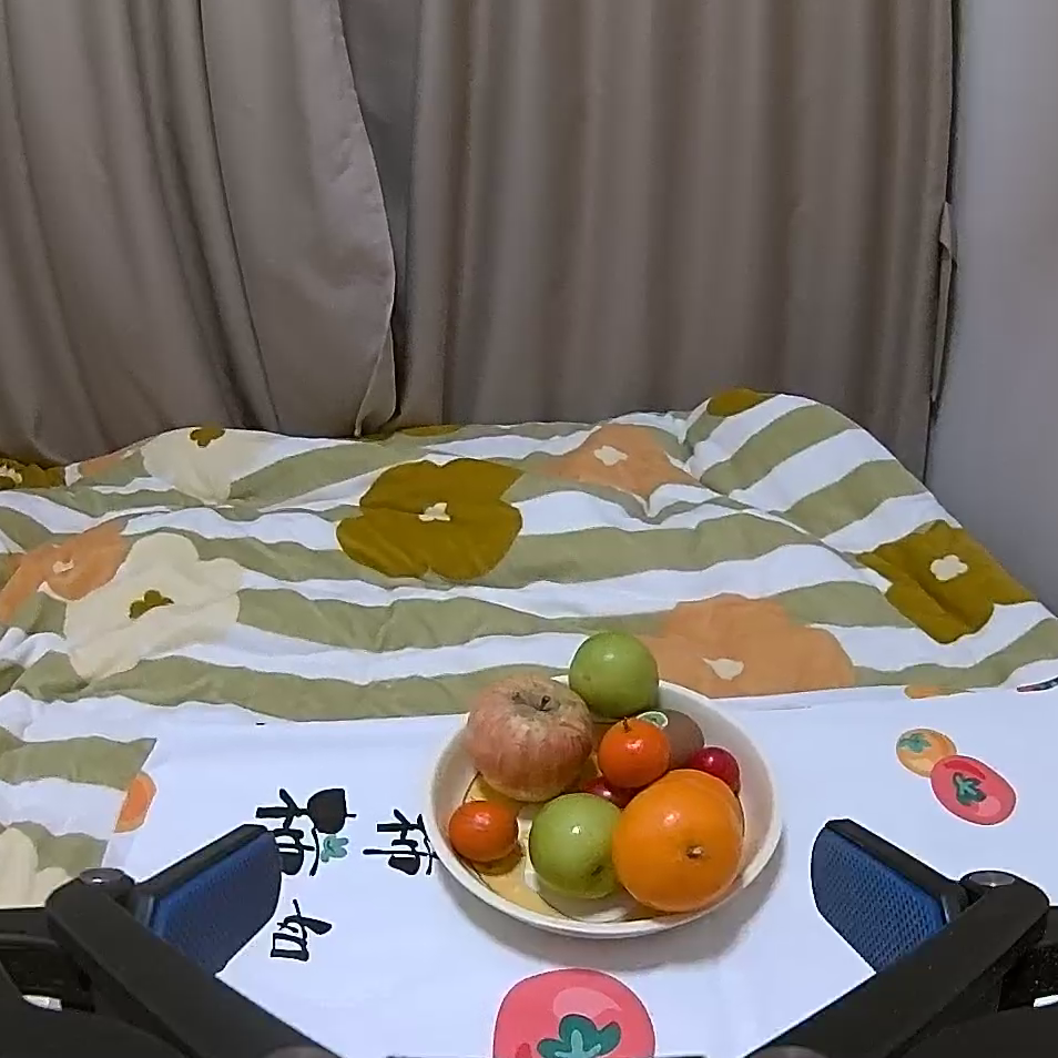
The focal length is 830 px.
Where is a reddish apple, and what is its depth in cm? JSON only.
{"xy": [529, 736], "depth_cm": 44.2}
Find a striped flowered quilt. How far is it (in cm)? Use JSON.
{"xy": [394, 562], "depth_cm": 106.4}
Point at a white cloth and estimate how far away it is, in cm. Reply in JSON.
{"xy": [893, 751], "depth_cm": 51.4}
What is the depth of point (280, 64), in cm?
99.1
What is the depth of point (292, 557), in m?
1.06
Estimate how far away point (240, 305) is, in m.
1.27
